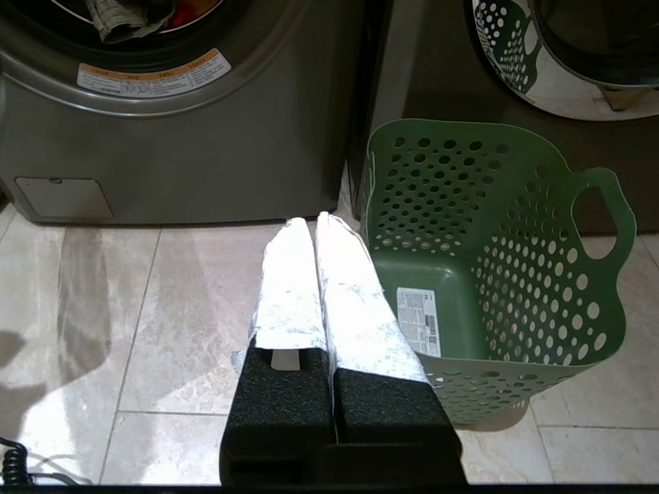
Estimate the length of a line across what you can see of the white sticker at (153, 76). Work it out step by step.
Physical size ~ 24.1 cm
Opposite edges: (78, 85), (230, 68)
Size in pixels = sqrt((230 - 78)**2 + (85 - 68)**2) = 153 px
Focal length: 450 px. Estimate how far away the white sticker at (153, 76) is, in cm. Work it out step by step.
Distance = focal length * physical size / size in pixels = 450 * 24.1 / 153 = 70.9 cm
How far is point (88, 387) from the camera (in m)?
0.728
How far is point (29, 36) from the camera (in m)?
0.644
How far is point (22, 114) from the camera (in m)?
0.707
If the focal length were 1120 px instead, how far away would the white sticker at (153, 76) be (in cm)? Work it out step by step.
Distance = focal length * physical size / size in pixels = 1120 * 24.1 / 153 = 176.4 cm
